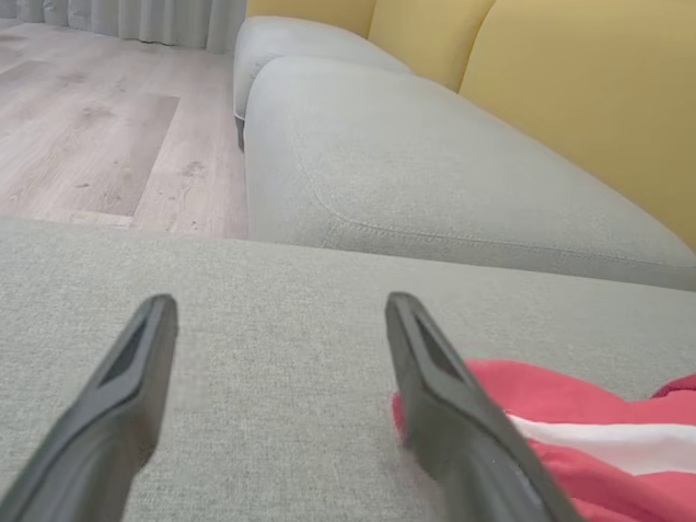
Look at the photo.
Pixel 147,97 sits 2.111 metres from the camera.
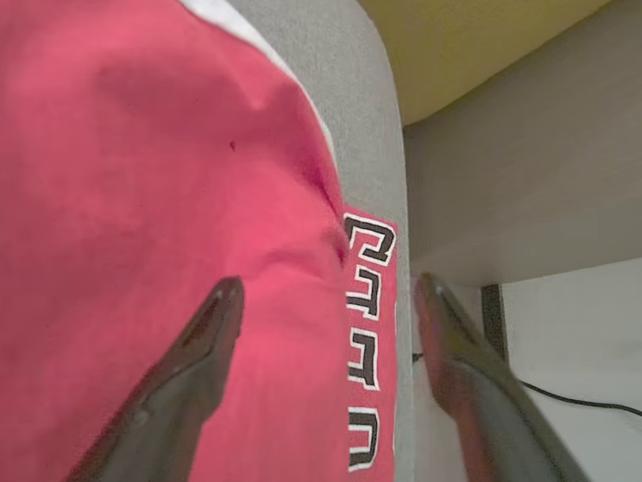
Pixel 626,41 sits 0.394 metres from the camera.
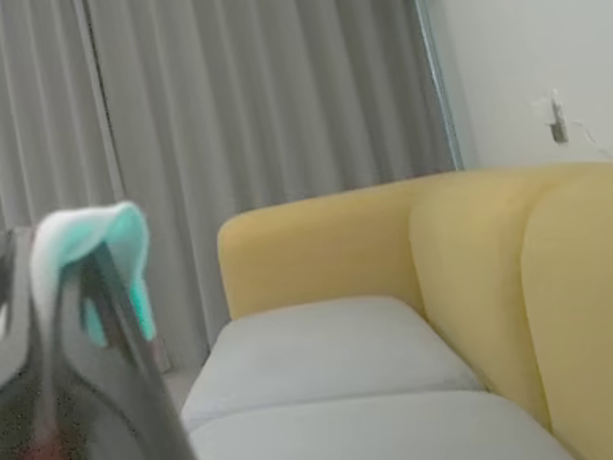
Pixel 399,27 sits 3.560 metres from the camera.
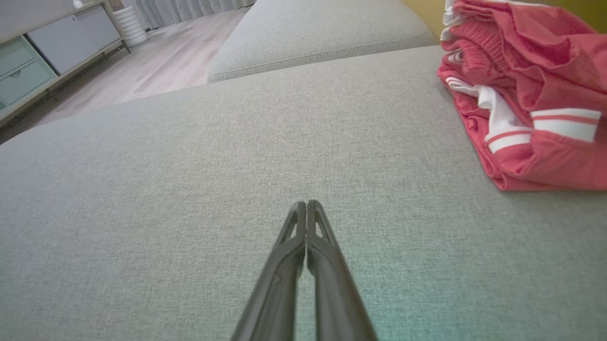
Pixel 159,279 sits 0.162 metres from the camera.
